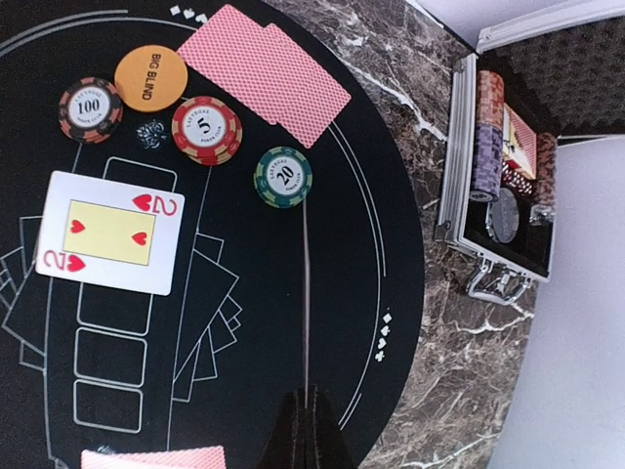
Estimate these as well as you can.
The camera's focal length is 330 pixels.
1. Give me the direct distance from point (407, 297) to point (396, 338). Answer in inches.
1.4in
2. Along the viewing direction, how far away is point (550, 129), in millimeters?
348mm
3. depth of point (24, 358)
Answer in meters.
0.150m
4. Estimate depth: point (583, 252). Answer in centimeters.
37.5cm
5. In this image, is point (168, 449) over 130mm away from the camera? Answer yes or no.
yes
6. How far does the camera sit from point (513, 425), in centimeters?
39.6cm
